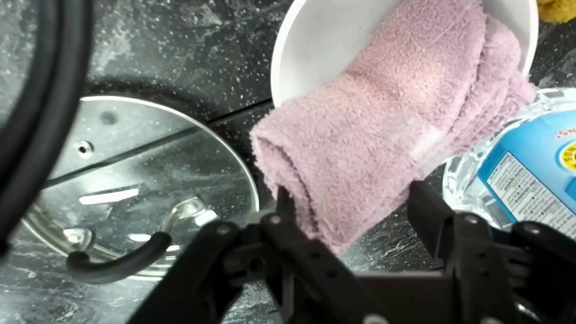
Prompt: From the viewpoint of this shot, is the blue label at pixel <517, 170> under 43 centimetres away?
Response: yes

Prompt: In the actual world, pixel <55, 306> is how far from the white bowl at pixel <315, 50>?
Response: about 35.2 centimetres

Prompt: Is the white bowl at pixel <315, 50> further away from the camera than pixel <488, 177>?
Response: no

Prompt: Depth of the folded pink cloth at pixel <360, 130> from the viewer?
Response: about 16.1 centimetres

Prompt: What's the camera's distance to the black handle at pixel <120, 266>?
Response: about 18.5 centimetres

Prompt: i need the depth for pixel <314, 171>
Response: about 14.7 centimetres

